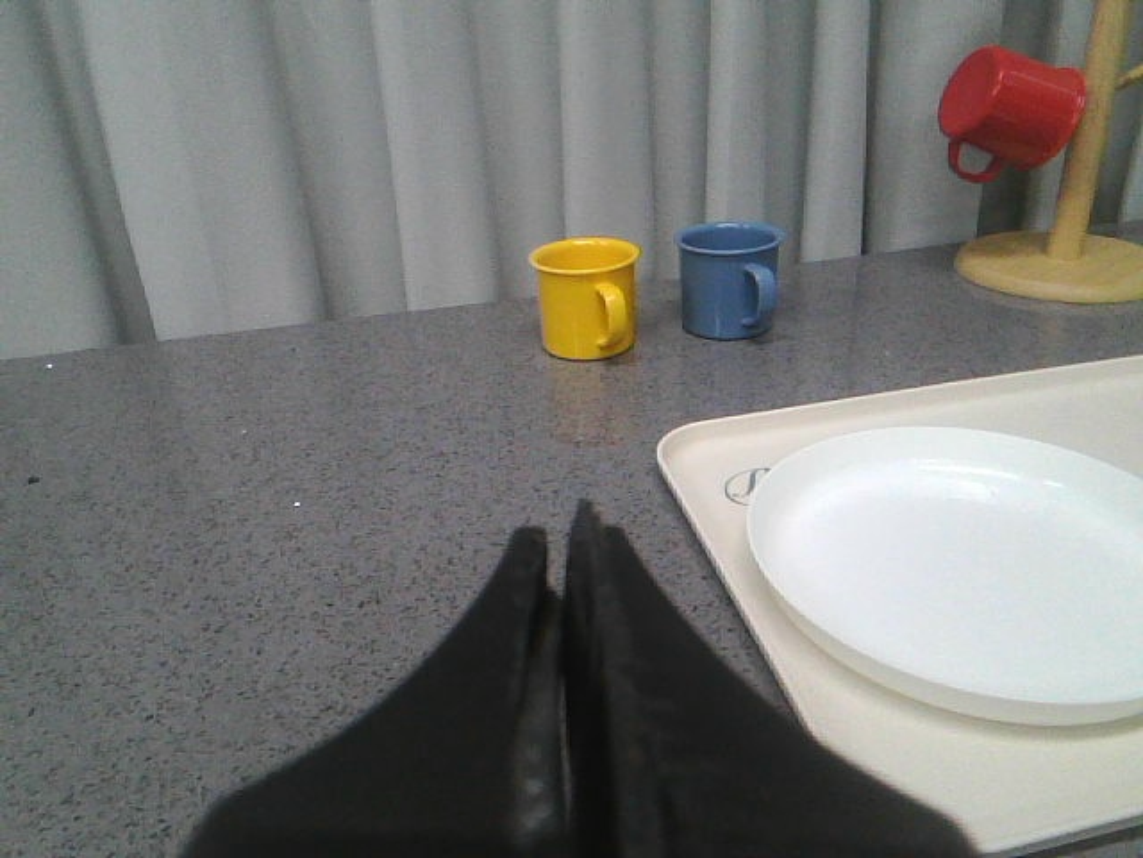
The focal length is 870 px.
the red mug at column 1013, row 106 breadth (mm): 92
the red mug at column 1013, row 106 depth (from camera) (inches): 24.1
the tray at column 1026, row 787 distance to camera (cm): 28.0
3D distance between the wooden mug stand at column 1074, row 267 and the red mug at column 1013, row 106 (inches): 6.0
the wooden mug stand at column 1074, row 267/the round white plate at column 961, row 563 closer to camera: round white plate
